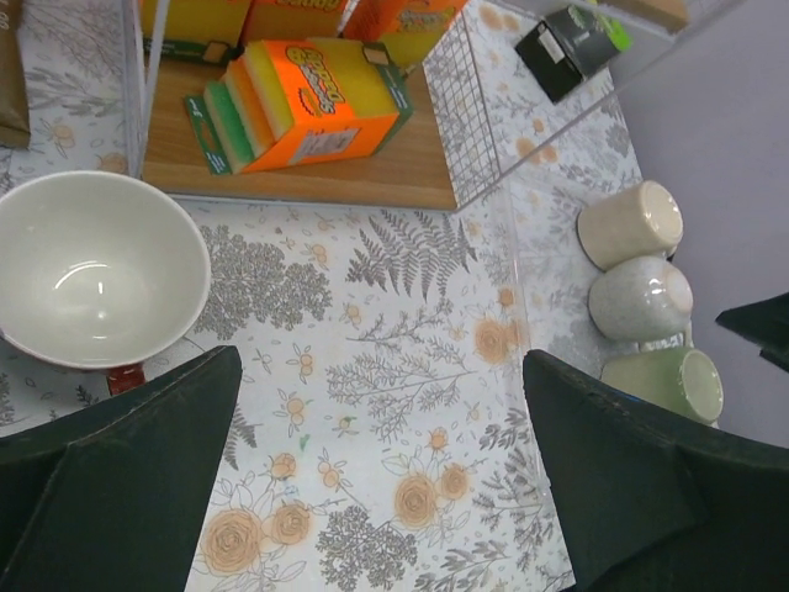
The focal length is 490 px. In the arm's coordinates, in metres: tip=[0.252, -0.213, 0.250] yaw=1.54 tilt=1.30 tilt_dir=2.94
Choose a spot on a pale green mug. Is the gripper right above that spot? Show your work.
Pale green mug: pixel (678, 379)
Spot straight below the gripper: (209, 431)
Error right in the picture ≈ 0.416 m
Error up in the picture ≈ 0.067 m
Picture right, in the arm's axes = (cos(yaw), sin(yaw)) = (cos(1.54), sin(1.54)) = (0.031, 1.000)
Picture up, in the arm's axes = (-sin(yaw), cos(yaw)) = (-1.000, 0.031)
Move = error right · picture right + error up · picture up = 0.416 · (0.031, 1.000) + 0.067 · (-1.000, 0.031) = (-0.054, 0.418) m
Goal = tip + move = (0.252, -0.213) + (-0.054, 0.418) = (0.198, 0.205) m
Distance to move = √((-0.054)² + 0.418²) = 0.421 m
Lined up (within 0.02 m)? 0.421 ≥ 0.02, so no
